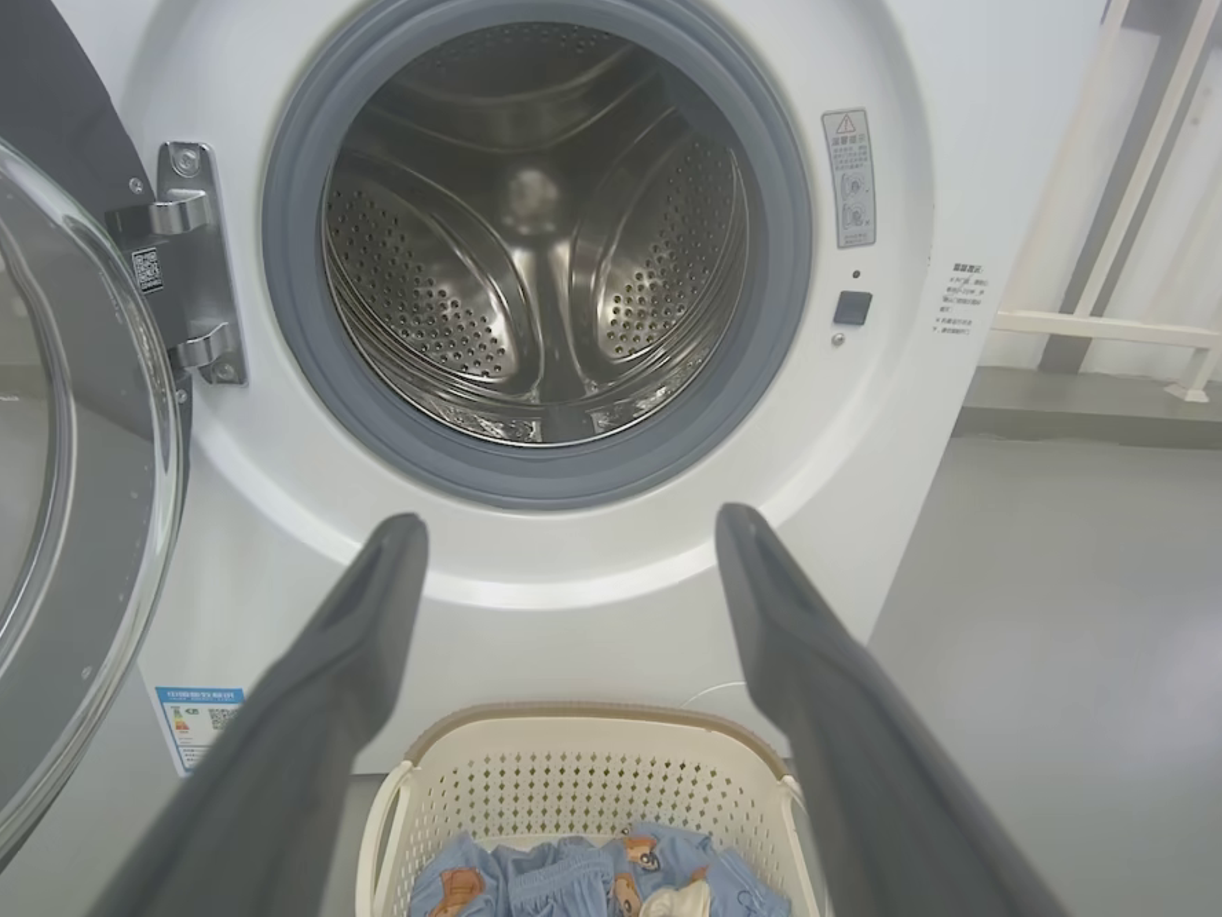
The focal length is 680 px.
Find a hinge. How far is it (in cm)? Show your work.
Pixel: (165, 230)
Opposite edges: (157, 170), (187, 369)
Size in pixels = √((187 − 157)² + (369 − 170)²) = 201 px
Actual size ≈ 10.9 cm
Distance from the camera = focal length × actual size ÷ size in pixels = 680 × 10.9 ÷ 201 = 36.9 cm
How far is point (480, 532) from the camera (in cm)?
50.7
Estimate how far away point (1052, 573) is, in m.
1.026
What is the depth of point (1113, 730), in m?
0.761
